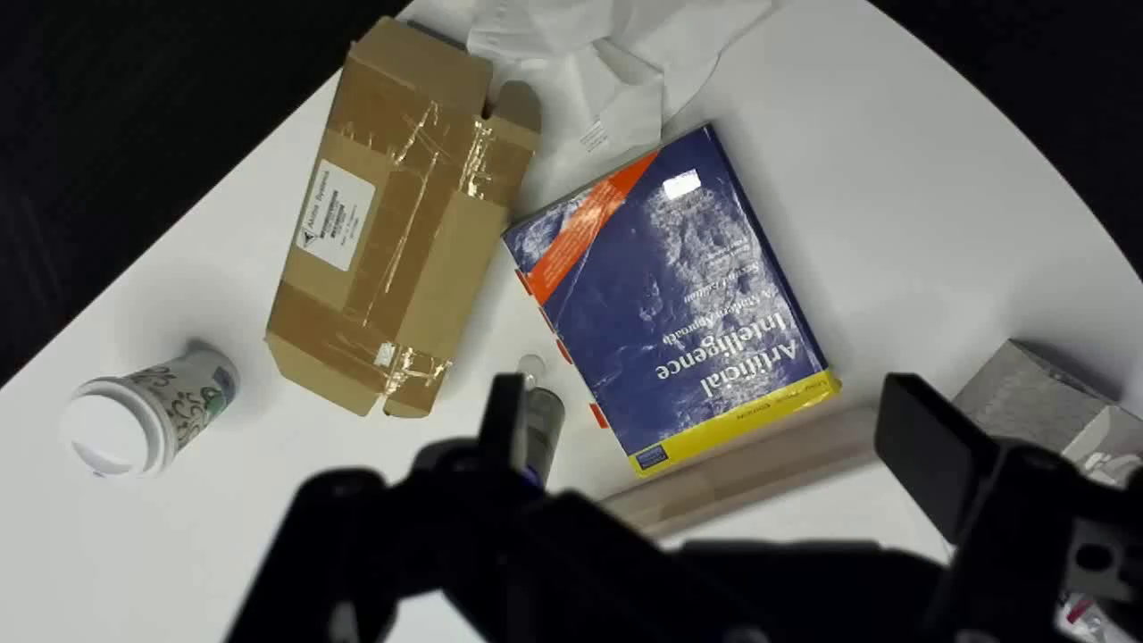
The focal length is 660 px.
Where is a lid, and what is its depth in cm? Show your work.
Location: (112, 438)
Opposite edges: (62, 434), (161, 434)
Size in the image = 161 - 62 = 99 px
Physical size ≈ 8.1 cm
Distance from the camera = focal length * physical size / size in the image = 660 * 8.1 / 99 = 54.0 cm
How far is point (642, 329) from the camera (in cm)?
52.3
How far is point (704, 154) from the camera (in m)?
0.485
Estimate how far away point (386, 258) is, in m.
0.515
